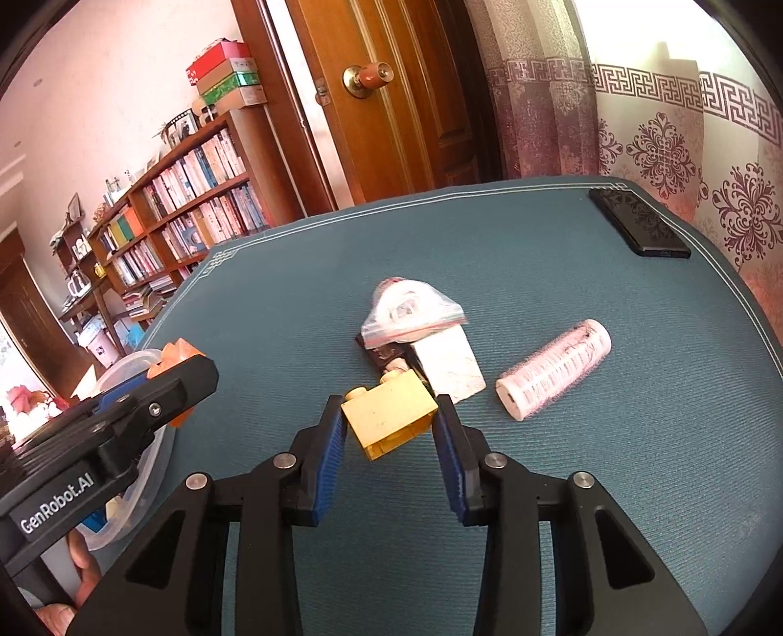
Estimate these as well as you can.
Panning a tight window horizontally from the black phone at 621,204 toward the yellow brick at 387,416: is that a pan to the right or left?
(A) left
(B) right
A
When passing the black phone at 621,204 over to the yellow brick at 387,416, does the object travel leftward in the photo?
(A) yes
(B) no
A
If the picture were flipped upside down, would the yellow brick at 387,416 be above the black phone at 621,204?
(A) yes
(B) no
A
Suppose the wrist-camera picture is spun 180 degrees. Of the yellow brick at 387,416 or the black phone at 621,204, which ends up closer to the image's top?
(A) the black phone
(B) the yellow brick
B
